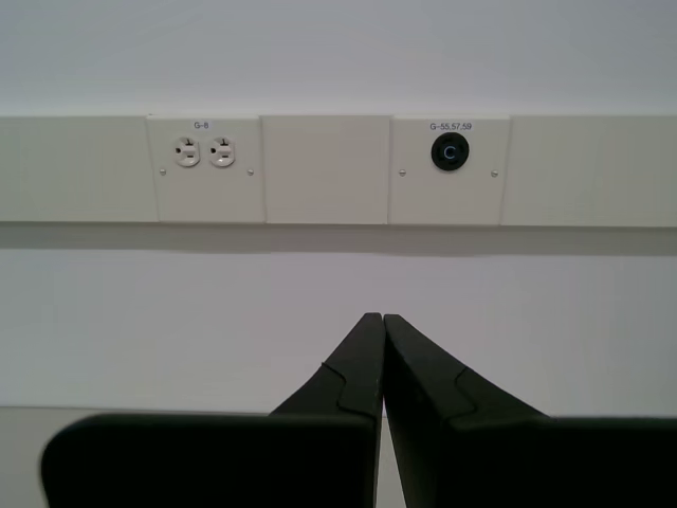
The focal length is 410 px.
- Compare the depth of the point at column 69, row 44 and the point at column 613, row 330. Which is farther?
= point at column 613, row 330
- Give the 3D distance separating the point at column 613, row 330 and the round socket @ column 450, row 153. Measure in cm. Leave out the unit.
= 32.2
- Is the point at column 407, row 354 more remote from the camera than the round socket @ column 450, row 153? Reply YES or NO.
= NO.
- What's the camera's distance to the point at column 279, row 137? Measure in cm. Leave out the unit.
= 41.8
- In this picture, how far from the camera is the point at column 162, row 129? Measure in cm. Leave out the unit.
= 41.5
